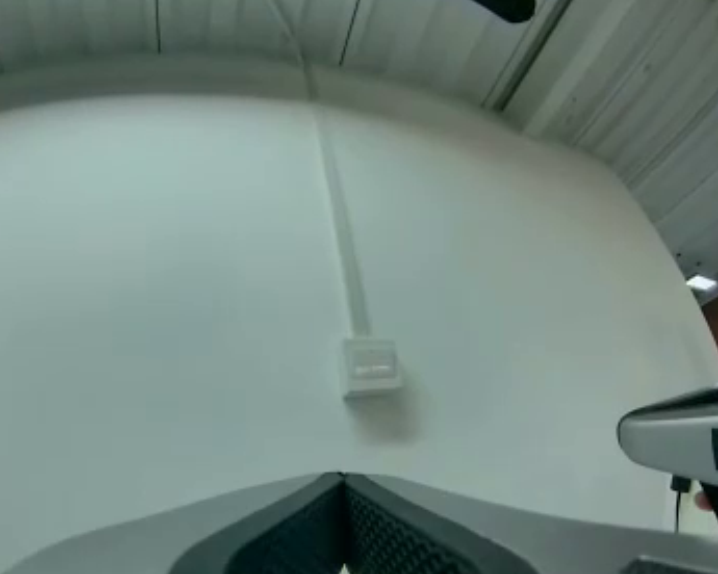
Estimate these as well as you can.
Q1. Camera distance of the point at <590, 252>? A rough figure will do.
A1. Roughly 96 cm from the viewpoint.

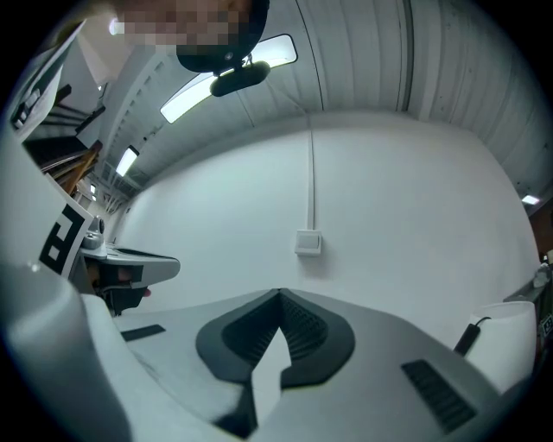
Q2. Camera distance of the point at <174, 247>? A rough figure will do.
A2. Roughly 72 cm from the viewpoint.

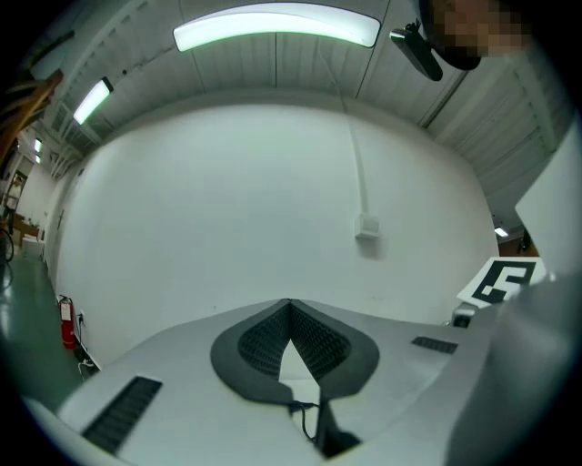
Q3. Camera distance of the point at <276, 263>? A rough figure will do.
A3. Roughly 46 cm from the viewpoint.

